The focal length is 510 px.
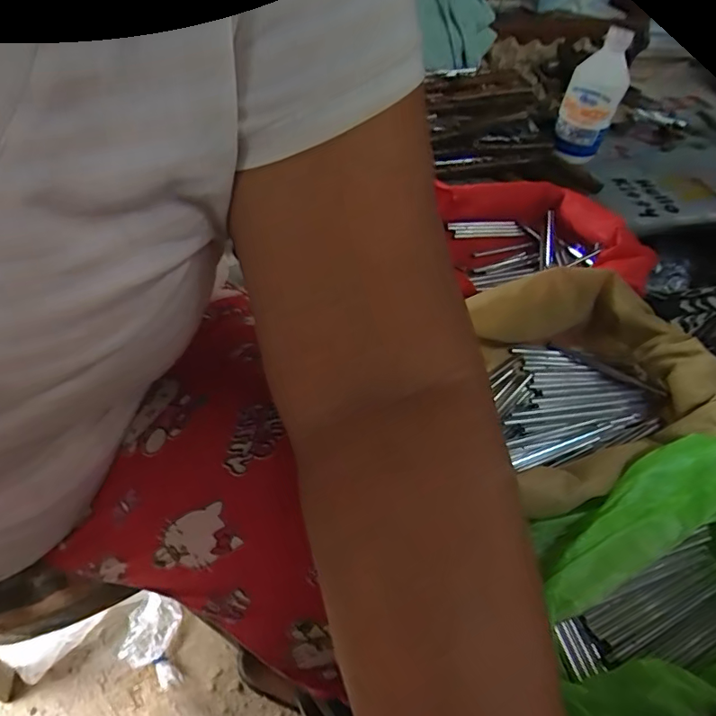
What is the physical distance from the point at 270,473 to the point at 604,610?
0.888ft

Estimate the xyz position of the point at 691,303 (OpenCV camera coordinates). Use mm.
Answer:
(591, -97, 905)

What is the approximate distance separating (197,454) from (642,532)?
303 millimetres

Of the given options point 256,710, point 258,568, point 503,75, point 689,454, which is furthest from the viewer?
point 503,75

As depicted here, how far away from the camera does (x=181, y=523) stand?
0.973 feet

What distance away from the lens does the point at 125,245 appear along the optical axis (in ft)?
0.64

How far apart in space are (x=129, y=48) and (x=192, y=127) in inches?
1.11

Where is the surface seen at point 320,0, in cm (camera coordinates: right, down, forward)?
(-1.2, -11.7, 16.7)

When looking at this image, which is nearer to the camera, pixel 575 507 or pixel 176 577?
pixel 176 577

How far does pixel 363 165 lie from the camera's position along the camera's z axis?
190mm

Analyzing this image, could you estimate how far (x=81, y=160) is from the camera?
0.17 meters

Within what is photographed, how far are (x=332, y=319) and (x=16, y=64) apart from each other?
126mm

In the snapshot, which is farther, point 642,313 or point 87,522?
point 642,313

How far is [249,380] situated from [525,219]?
448 mm

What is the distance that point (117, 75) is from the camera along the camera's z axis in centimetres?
16.4

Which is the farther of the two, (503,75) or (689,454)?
(503,75)

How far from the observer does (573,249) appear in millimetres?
575

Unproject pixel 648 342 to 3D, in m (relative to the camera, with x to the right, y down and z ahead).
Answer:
(0.265, -0.014, 0.464)

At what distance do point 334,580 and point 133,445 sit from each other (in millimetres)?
182

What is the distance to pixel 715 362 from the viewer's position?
42.4 cm

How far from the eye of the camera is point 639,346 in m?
0.47

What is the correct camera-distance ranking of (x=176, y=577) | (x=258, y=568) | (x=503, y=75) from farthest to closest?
(x=503, y=75)
(x=176, y=577)
(x=258, y=568)

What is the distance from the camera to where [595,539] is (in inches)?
14.26
